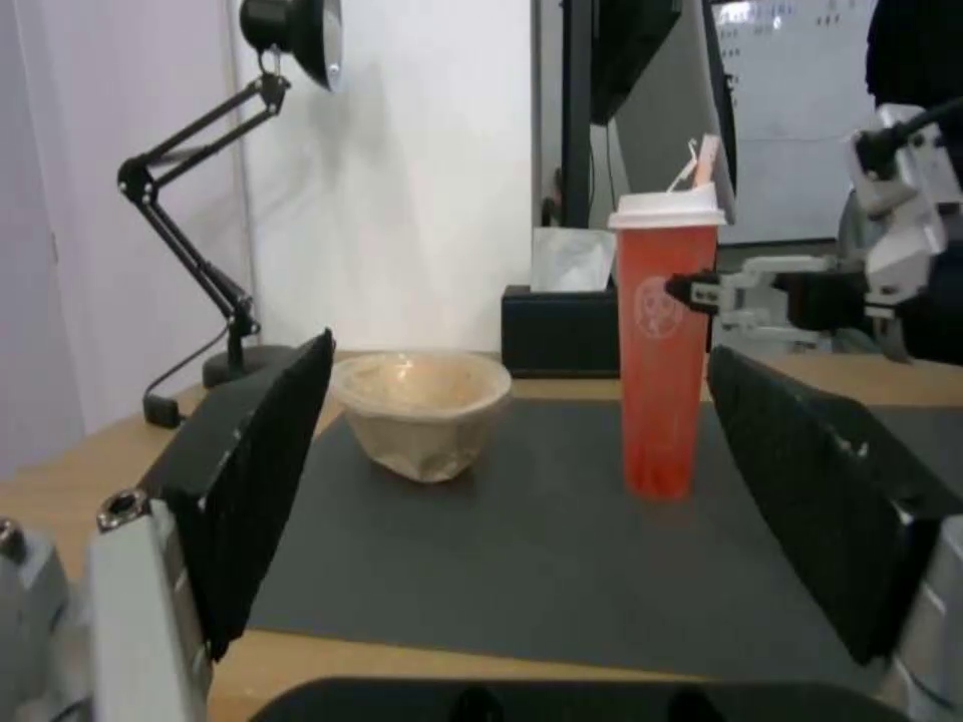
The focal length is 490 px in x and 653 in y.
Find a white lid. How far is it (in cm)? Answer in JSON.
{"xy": [693, 207], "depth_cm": 36.7}
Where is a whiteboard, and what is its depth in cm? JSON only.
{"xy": [793, 53], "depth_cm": 236.6}
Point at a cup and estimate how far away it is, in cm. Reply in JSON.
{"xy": [667, 232], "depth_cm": 36.8}
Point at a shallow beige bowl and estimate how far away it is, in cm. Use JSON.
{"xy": [412, 412], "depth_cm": 39.2}
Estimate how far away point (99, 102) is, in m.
0.898
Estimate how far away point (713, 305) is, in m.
0.316
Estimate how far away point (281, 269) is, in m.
0.937
